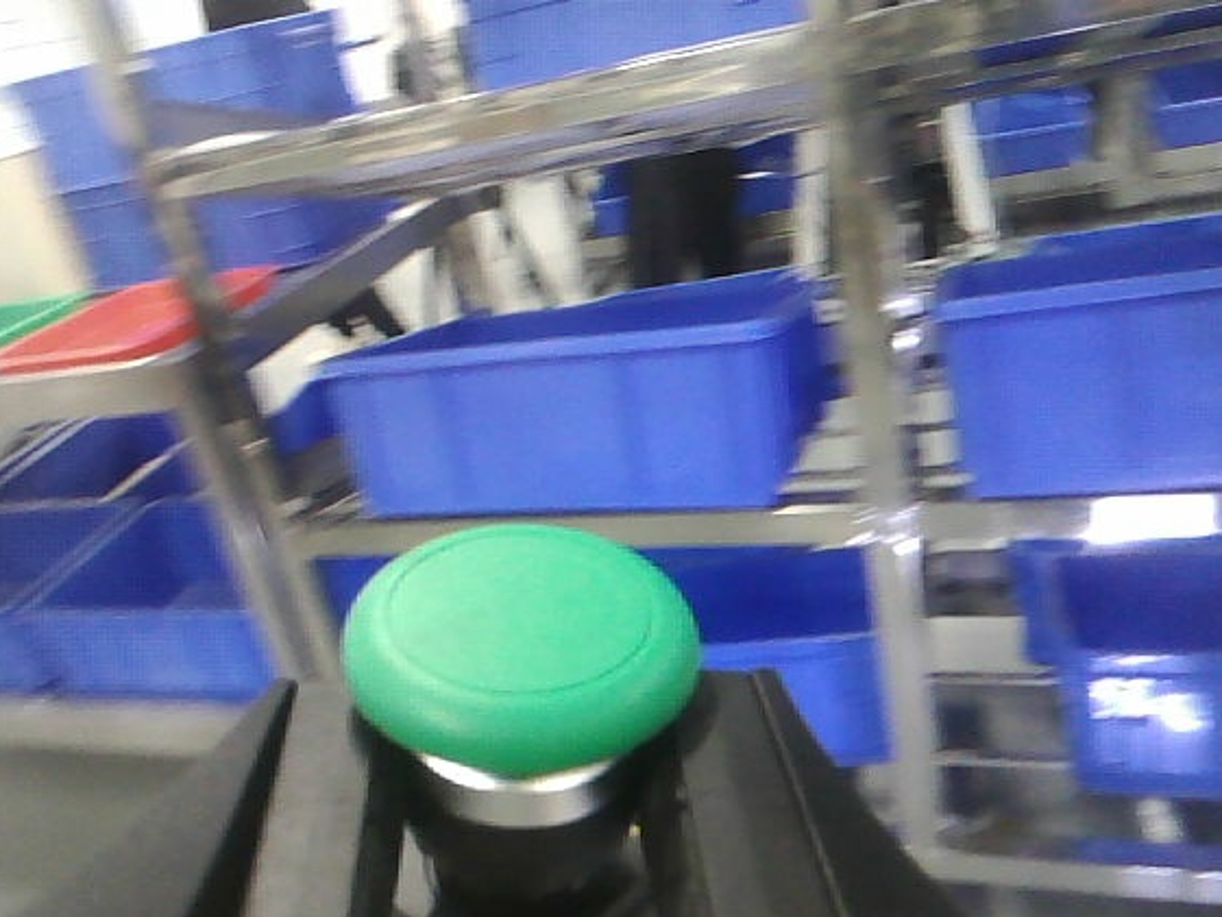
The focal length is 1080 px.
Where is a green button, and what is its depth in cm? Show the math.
Position in the image: (515, 647)
Endpoints: (345, 651), (700, 651)
Apparent size = 700 - 345 = 355 px
Actual size ≈ 3.6 cm
Depth = focal length · actual size / apparent size = 1080 · 3.6 / 355 = 11.0 cm
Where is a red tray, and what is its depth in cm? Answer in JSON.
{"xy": [142, 321], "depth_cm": 128.9}
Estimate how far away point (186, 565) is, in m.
1.77
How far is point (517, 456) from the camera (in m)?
1.06
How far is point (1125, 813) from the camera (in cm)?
119.3
